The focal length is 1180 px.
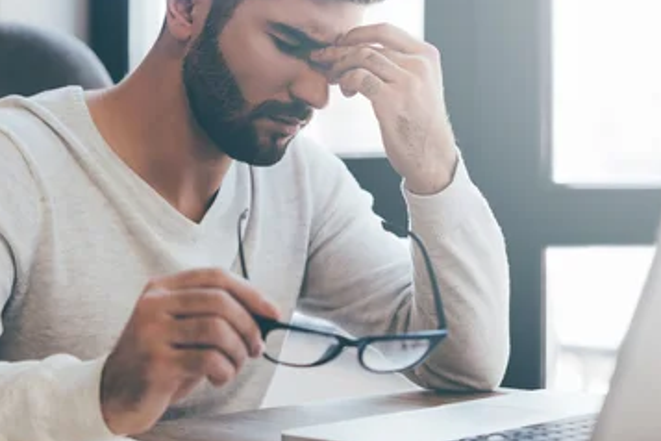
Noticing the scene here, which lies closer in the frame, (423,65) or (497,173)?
(423,65)

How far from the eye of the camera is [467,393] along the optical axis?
1338 mm

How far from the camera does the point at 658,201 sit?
1743 millimetres

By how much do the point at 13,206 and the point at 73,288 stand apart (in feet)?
0.39

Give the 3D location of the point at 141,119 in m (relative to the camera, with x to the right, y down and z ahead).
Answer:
(-0.24, -0.13, 1.46)

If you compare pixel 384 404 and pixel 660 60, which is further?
pixel 660 60

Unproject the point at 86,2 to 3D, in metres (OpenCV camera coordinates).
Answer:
(-0.49, -0.43, 2.33)

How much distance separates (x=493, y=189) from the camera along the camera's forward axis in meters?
1.85

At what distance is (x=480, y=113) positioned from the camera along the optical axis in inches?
73.4

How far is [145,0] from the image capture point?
7.60 ft

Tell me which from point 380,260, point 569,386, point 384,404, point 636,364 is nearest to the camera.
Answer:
point 636,364

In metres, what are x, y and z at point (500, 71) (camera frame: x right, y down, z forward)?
(0.26, -0.23, 1.85)

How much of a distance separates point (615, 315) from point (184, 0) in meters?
0.85

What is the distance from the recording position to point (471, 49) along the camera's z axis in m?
1.88

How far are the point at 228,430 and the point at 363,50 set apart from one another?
1.75ft

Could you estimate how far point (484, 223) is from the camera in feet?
4.62

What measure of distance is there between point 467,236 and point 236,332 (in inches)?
24.4

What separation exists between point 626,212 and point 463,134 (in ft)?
0.91

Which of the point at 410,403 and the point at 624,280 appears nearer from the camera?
the point at 410,403

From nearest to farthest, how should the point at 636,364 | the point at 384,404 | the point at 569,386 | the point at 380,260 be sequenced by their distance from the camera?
the point at 636,364
the point at 384,404
the point at 380,260
the point at 569,386

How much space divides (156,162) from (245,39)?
19 cm

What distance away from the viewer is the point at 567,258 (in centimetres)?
186

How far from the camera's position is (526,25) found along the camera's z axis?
72.3 inches
